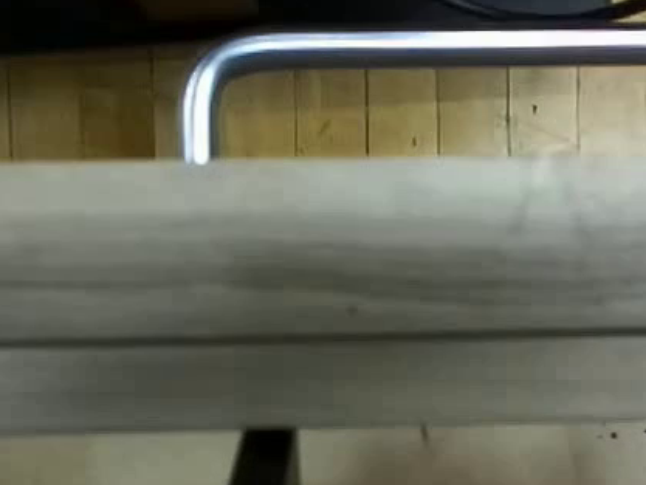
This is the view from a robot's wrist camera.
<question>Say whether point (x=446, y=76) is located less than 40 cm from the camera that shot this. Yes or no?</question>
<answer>no</answer>
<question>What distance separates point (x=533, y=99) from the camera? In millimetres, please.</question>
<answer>I'd say 936 mm.</answer>
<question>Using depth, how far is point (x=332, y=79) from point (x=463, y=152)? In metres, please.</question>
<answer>Roughly 0.123 m in a straight line.</answer>
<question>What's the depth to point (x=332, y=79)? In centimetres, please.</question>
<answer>I'd estimate 94.1 cm.</answer>
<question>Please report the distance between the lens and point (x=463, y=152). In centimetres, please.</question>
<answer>Maybe 93.6 cm.</answer>
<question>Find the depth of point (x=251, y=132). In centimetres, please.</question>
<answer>94.2 cm or so.</answer>
